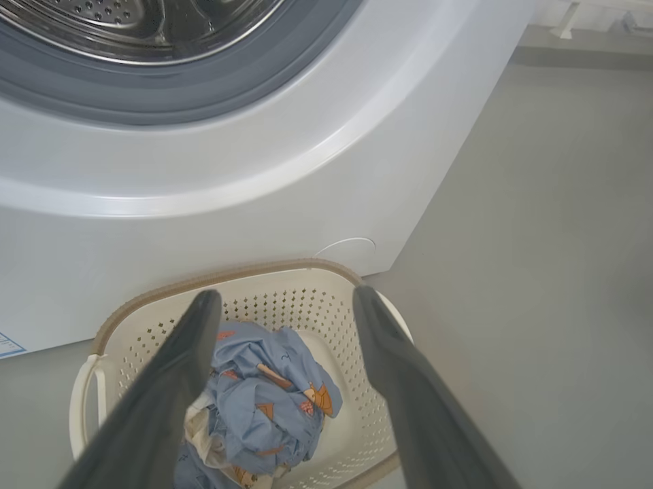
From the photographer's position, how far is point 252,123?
257 millimetres

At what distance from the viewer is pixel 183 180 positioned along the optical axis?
0.272 m

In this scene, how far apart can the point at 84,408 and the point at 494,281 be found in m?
0.579

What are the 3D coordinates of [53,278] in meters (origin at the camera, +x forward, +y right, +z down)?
(0.276, -0.244, 0.031)

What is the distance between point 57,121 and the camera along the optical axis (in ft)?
0.645

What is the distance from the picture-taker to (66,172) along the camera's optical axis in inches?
8.79

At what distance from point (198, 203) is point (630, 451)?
0.602m

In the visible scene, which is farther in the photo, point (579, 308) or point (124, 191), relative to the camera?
point (579, 308)

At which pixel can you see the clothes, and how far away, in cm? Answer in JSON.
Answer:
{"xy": [262, 394], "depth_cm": 30.2}

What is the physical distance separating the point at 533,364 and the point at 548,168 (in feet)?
1.814

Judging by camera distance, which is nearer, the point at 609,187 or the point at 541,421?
the point at 541,421

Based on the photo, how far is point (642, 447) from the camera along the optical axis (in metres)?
0.448

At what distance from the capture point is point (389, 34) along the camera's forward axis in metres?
0.243

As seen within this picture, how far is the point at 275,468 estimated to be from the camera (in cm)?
31.6

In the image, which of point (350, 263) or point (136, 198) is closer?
point (136, 198)

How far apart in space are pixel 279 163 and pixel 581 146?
39.05 inches

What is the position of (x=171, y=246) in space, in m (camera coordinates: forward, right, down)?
(0.306, -0.146, 0.003)

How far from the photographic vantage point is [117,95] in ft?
0.671
